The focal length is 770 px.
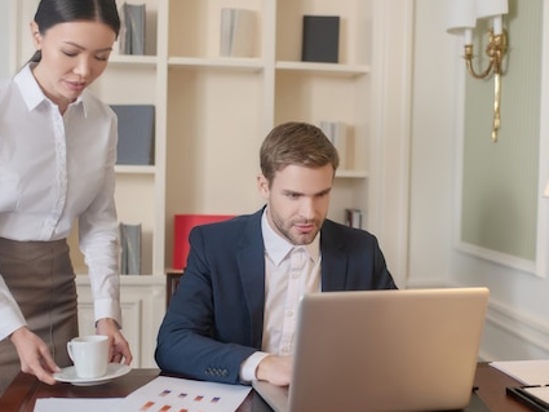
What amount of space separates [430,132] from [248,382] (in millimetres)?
1966

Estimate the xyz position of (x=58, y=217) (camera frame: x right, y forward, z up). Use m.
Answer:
(-0.52, 1.86, -0.03)

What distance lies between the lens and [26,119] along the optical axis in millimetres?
1768

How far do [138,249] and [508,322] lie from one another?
1.51m

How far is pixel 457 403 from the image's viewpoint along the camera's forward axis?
4.57 feet

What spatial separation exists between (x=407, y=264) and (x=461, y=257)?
0.25 m

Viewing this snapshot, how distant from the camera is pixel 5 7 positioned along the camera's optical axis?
3.10m

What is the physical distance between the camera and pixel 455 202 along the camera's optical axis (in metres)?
3.17

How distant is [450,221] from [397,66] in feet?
2.27

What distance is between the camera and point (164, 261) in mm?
3284

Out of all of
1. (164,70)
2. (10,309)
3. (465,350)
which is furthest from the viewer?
(164,70)

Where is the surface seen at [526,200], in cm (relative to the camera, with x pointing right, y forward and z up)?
(82, 249, 2)

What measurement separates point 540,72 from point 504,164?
382mm

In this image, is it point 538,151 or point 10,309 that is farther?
point 538,151

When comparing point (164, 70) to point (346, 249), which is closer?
point (346, 249)

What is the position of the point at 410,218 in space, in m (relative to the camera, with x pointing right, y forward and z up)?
(0.58, 3.26, -0.05)

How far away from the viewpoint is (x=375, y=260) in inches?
75.6

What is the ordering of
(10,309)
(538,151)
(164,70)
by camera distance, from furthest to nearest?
(164,70) > (538,151) > (10,309)

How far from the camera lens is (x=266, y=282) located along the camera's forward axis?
185 centimetres

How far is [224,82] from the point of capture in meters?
3.42

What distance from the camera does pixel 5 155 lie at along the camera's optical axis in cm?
174

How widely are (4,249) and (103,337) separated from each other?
0.42 meters
